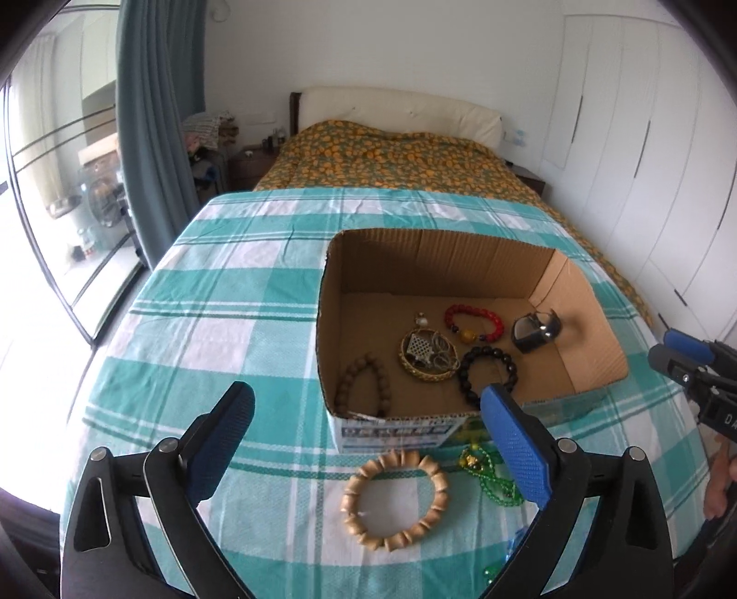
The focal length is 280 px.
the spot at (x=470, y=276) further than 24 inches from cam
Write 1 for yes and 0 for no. 0
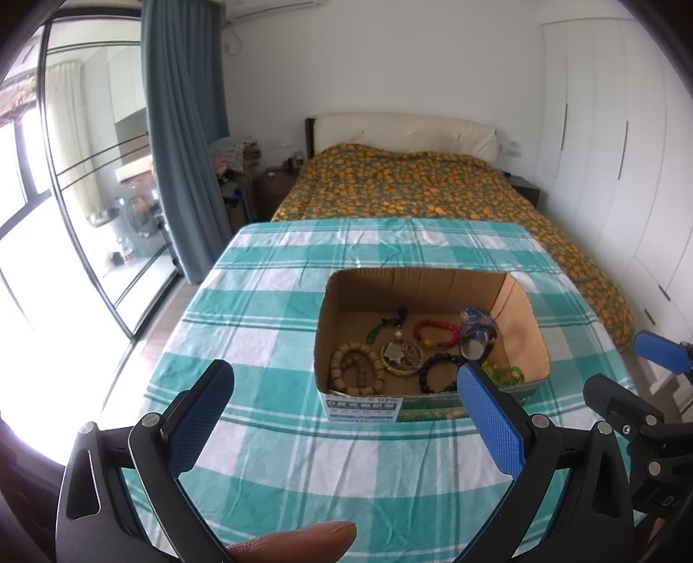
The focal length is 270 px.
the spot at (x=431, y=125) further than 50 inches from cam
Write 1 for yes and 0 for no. 1
